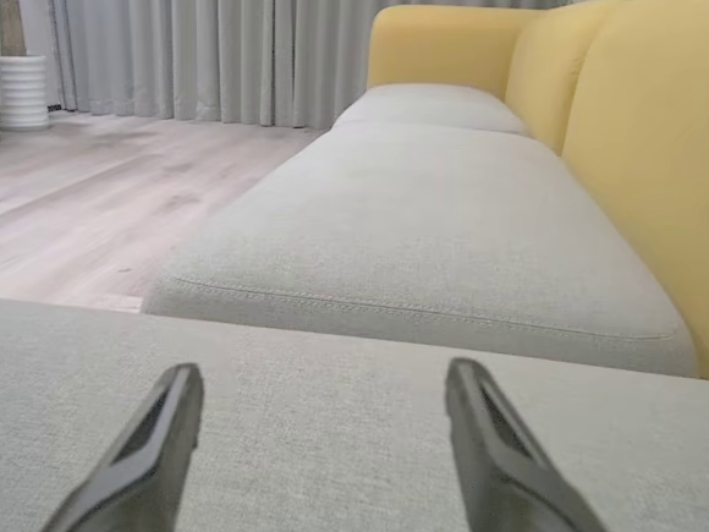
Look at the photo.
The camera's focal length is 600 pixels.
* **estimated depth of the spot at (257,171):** 2.520m
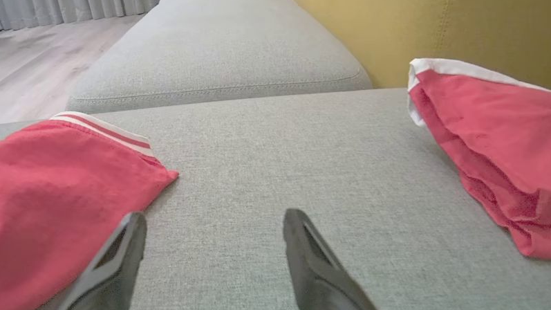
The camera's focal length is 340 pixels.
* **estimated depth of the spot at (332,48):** 0.696m
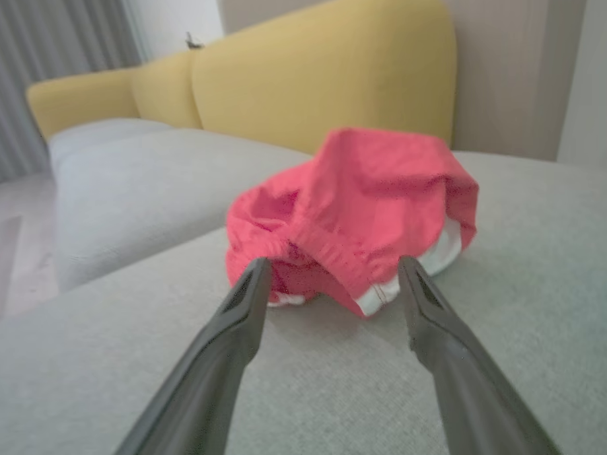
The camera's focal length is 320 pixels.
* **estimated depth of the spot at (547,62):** 0.682m
